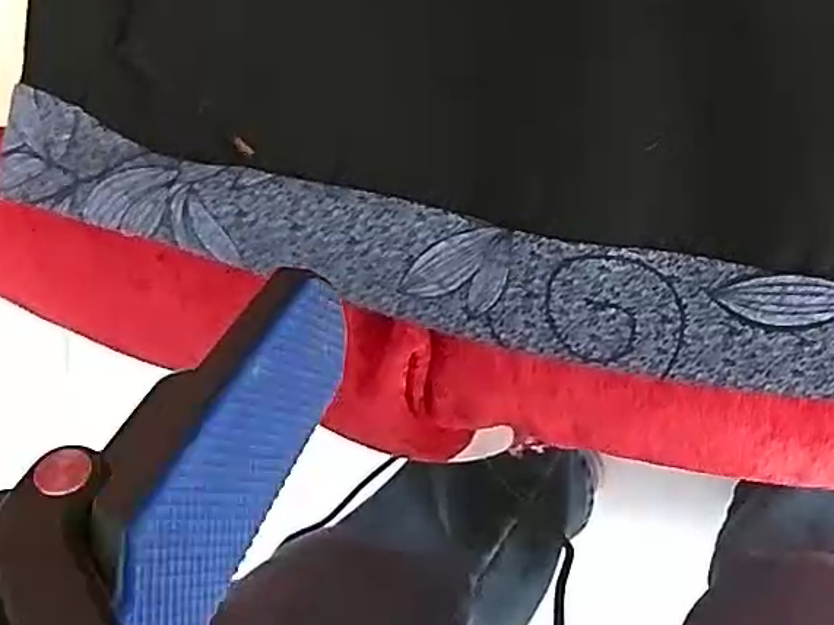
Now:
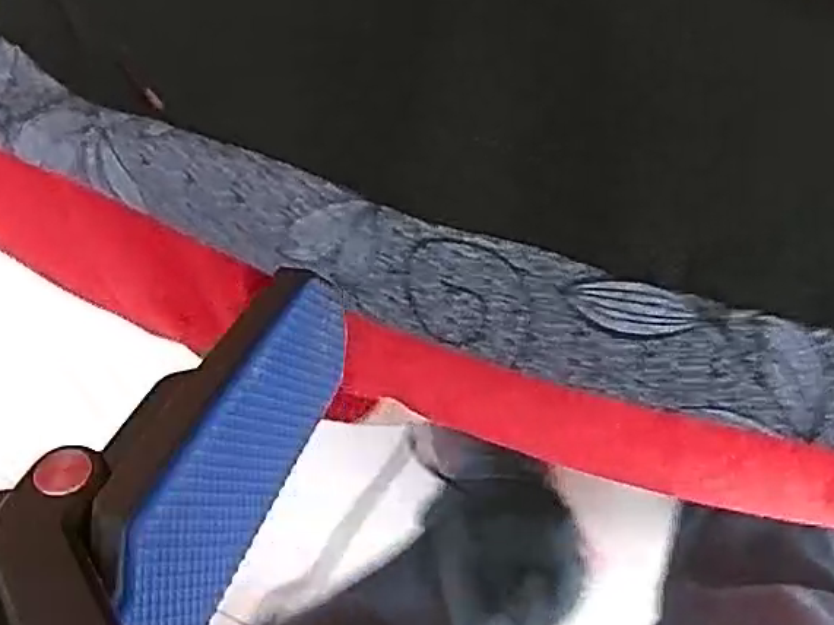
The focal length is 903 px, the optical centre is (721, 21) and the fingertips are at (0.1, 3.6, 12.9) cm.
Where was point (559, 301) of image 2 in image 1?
[711, 304]
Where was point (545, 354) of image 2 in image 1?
[698, 358]
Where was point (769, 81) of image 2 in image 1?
out of view
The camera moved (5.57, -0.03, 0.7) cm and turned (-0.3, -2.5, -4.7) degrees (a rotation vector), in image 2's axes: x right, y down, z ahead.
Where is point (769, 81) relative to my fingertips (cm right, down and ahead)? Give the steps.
In image 1: out of view, so can't triangulate
Depth ≈ 27.4 cm
Right of the camera = (x - centre x) * depth / focal length = (769 - 721) * 27.4 / 903 = 1.5 cm
Down from the camera = (y - centre y) * depth / focal length = (81 - 21) * 27.4 / 903 = 1.8 cm
Offset = (right, down, depth) - fingertips = (1.5, 1.8, 27.4) - (0.1, 3.6, 12.9) = (1.4, -1.8, 14.5) cm
Would the fingertips close on that exact spot? no
